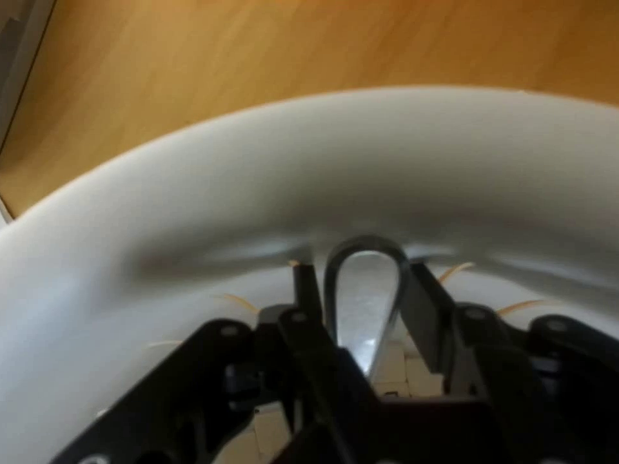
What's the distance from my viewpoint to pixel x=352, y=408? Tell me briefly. Maybe 0.085 m.
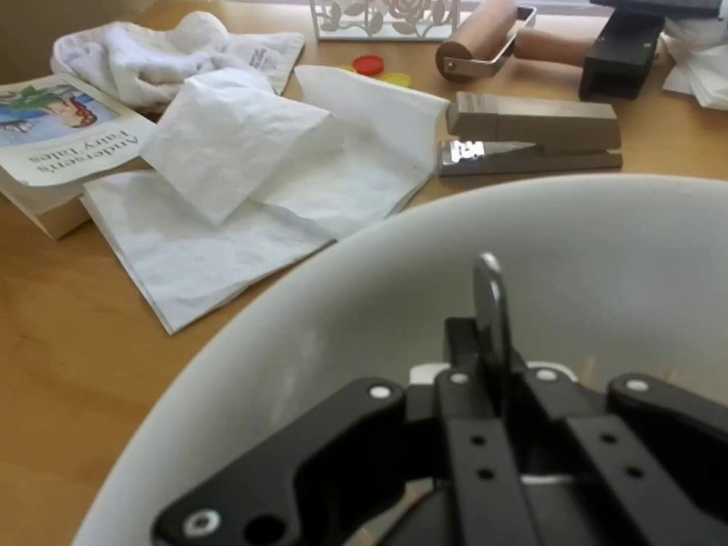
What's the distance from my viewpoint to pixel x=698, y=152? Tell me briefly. Maybe 0.432 m.
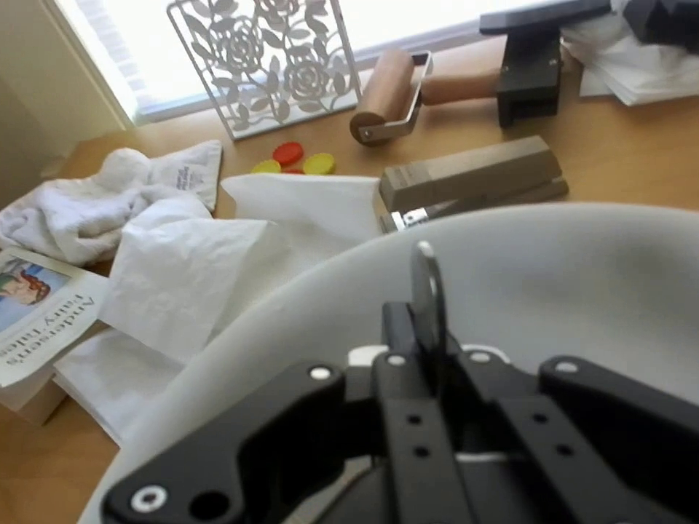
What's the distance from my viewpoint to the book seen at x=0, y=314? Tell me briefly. Maybe 0.451 m.
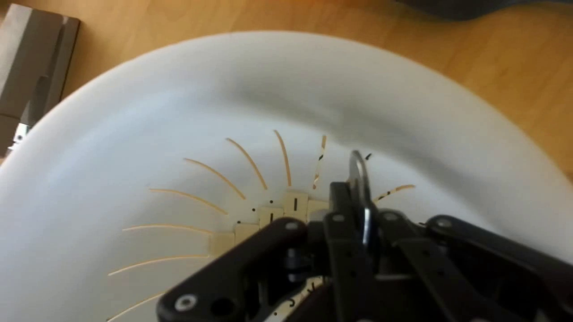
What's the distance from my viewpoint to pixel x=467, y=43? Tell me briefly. Maybe 0.266 m.
